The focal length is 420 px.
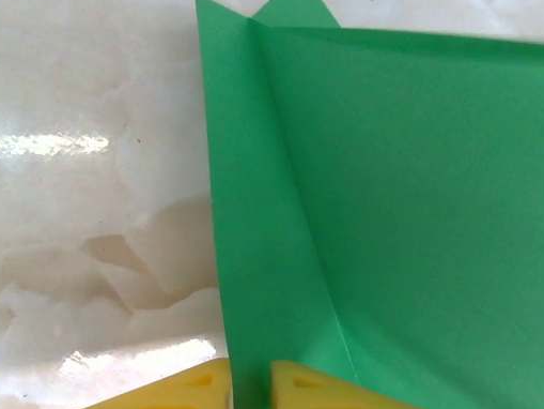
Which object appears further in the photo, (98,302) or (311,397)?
(98,302)

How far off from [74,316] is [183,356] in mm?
29

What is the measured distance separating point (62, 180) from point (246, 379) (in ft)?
0.196

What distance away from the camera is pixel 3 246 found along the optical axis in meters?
0.090

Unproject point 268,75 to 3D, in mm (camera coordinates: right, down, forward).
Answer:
(-1, -29, 97)

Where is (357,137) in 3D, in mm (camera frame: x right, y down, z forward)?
(20, -15, 100)

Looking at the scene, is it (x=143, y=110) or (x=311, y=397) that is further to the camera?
(x=143, y=110)

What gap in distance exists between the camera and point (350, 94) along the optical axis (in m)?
0.097

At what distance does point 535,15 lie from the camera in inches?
4.33

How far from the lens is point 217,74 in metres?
0.093

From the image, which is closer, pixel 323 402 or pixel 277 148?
pixel 323 402

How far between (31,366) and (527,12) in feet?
0.493

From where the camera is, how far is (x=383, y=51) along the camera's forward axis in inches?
3.85

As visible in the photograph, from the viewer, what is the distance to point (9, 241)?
0.090 meters

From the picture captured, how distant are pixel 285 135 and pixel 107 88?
0.041 meters

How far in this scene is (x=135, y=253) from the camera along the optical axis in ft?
0.320

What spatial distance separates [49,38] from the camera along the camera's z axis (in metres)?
0.084

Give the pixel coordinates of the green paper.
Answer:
[397, 201]
